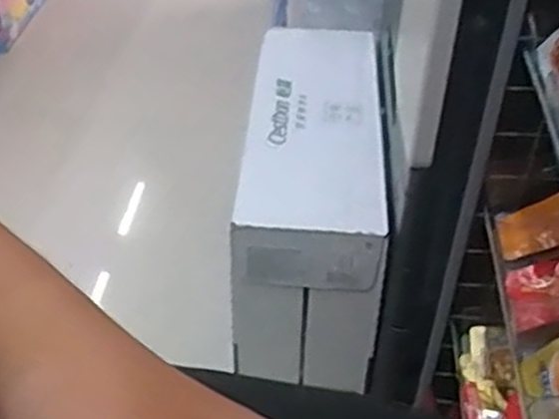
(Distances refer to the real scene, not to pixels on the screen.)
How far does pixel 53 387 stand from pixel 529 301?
53.0cm

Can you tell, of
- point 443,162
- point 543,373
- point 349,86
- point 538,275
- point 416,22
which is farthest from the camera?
point 416,22

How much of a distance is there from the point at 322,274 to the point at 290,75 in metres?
0.356

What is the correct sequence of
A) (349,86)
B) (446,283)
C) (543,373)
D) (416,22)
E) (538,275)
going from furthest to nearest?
1. (416,22)
2. (349,86)
3. (446,283)
4. (538,275)
5. (543,373)

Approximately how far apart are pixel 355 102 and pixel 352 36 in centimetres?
22.8

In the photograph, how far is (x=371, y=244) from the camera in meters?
0.935

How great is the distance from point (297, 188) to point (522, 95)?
32.5 cm

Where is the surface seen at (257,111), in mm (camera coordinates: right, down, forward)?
(-32, -141, 1140)

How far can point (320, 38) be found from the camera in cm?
129.0

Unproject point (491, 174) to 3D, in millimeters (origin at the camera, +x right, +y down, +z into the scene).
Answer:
(210, -35, 794)

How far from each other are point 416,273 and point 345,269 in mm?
86

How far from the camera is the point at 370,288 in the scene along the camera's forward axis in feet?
3.200

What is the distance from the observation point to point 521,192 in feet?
2.629

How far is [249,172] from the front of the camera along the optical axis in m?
1.004

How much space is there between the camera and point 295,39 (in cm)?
129.4

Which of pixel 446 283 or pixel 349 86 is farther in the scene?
pixel 349 86

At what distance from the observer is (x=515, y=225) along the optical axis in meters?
0.766

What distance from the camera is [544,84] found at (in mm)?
640

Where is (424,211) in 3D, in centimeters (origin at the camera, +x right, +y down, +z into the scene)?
(15.9, 0.3, 87.7)

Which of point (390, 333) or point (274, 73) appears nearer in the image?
point (390, 333)

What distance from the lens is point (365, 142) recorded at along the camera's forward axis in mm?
1077

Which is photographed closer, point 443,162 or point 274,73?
point 443,162

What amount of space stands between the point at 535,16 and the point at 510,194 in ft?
0.612
